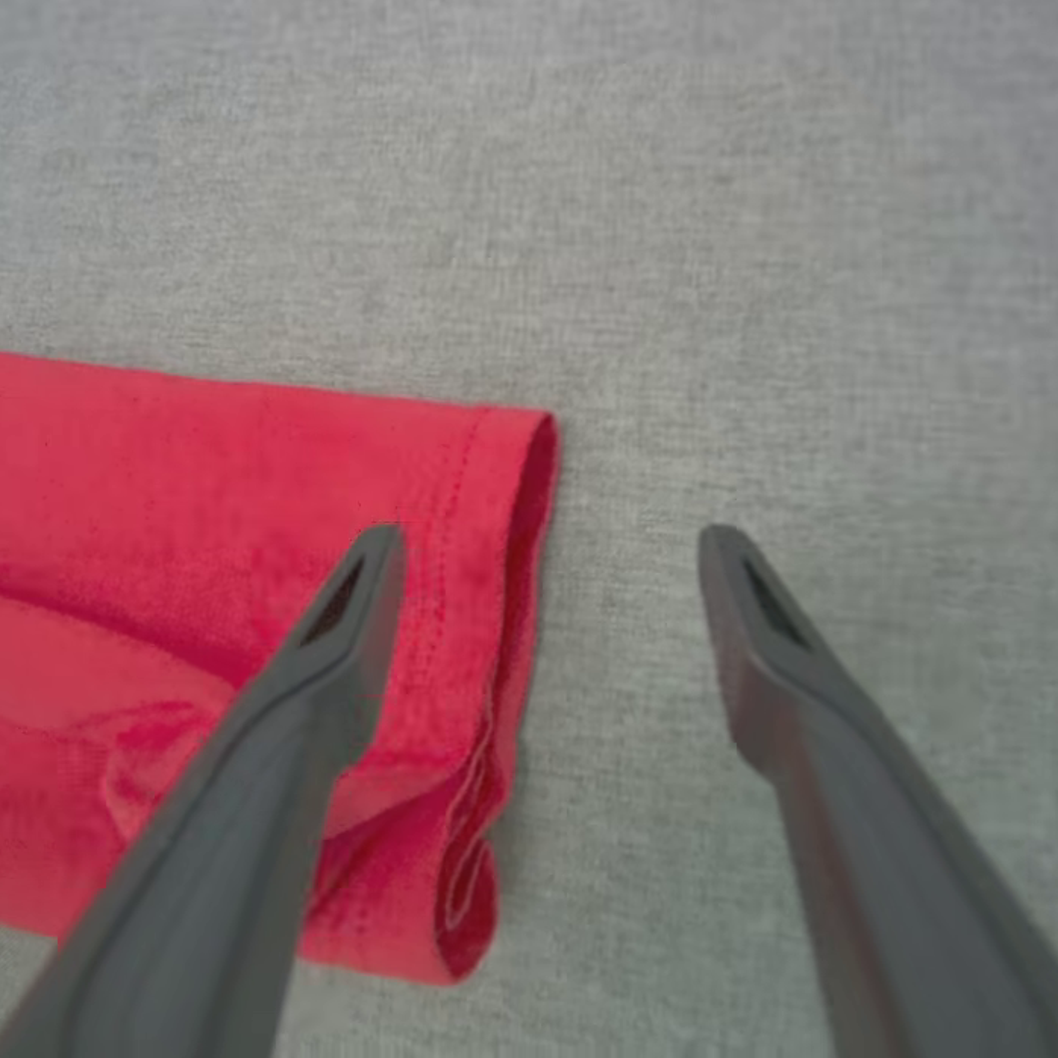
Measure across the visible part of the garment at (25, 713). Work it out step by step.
Actual size: about 13.3 cm
Opposite edges: (1, 920), (66, 363)
Apparent size = sqrt((66 - 1)^2 + (920 - 363)^2) = 561 px
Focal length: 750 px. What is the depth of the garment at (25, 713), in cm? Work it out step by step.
Distance = focal length * actual size / apparent size = 750 * 13.3 / 561 = 17.8 cm
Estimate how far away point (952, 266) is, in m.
0.146
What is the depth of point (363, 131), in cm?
18.2
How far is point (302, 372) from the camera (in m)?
0.170
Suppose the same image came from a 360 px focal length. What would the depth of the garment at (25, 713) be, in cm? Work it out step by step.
Distance = focal length * actual size / apparent size = 360 * 13.3 / 561 = 8.5 cm
